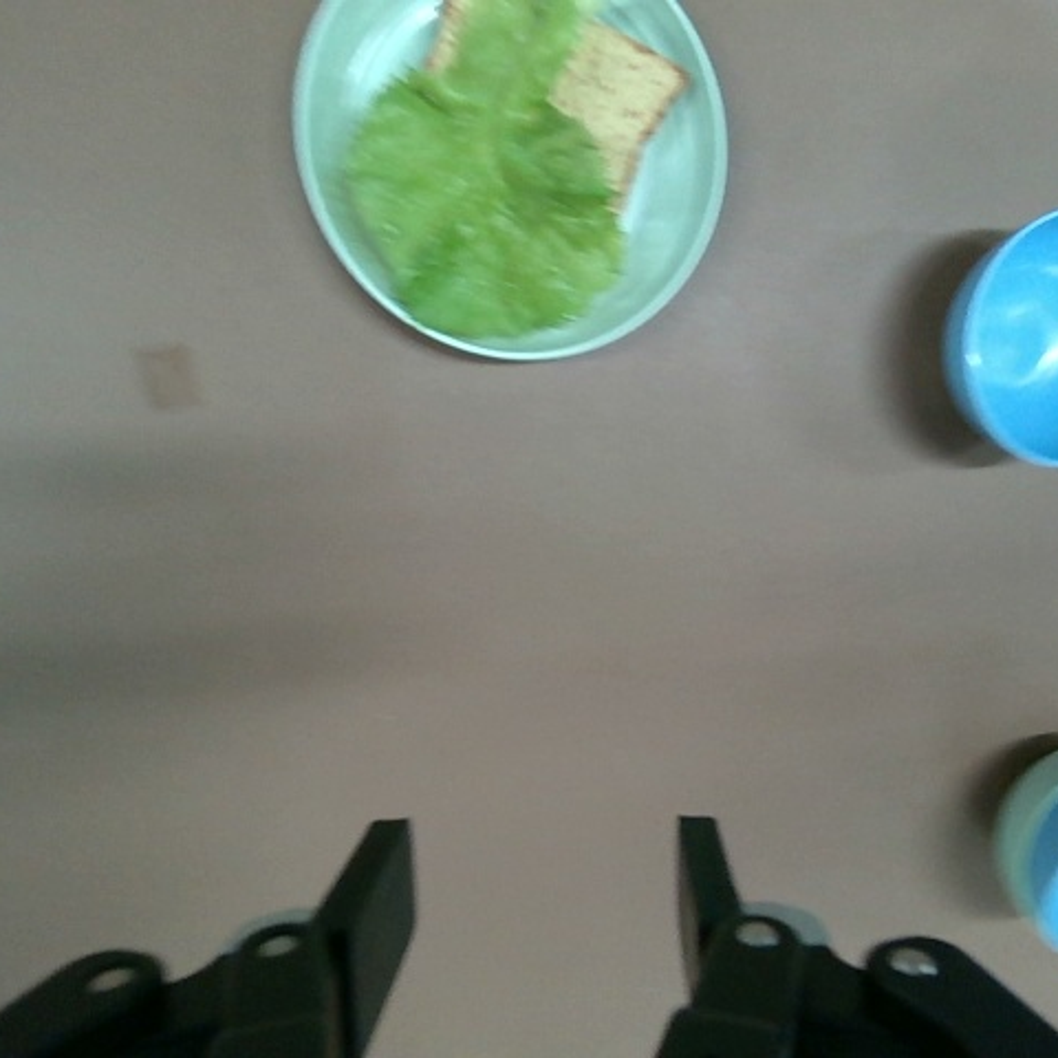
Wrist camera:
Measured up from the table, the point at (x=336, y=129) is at 0.016 m.
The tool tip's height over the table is 0.300 m.
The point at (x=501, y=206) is 0.031 m above the table.
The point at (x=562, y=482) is 0.000 m above the table.
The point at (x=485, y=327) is 0.029 m above the table.
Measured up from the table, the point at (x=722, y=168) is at 0.018 m.
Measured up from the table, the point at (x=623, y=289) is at 0.018 m.
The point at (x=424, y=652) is 0.000 m above the table.
